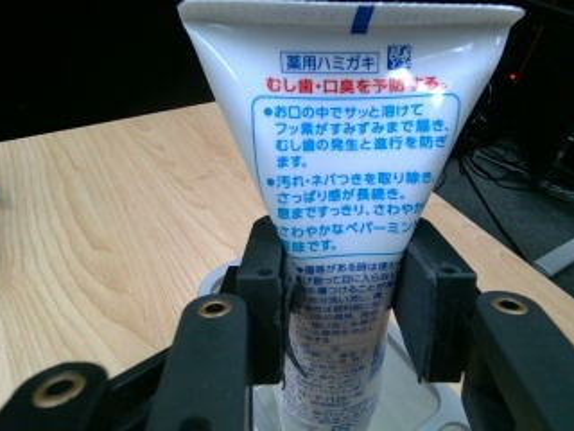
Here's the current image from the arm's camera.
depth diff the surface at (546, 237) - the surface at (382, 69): 1278 millimeters
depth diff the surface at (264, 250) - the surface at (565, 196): -1451 millimeters
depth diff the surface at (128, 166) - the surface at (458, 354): 362 millimeters
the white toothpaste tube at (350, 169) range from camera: 76 millimeters
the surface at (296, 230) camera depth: 81 millimeters
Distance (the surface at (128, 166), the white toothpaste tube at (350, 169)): 409 millimeters
